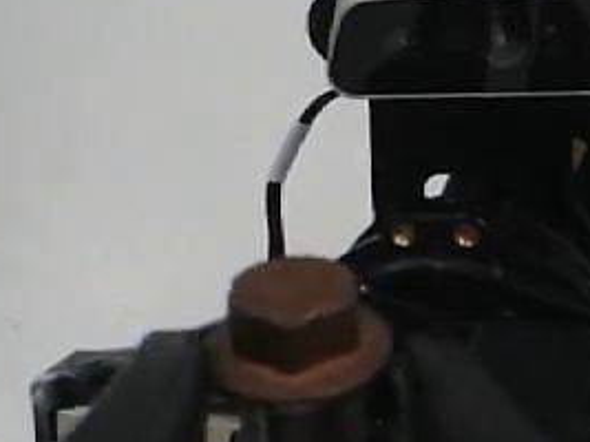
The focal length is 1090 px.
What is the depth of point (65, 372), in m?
0.22
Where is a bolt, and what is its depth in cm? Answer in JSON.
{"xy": [295, 319], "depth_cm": 11.2}
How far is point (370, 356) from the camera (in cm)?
11.6
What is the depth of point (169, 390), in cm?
10.0
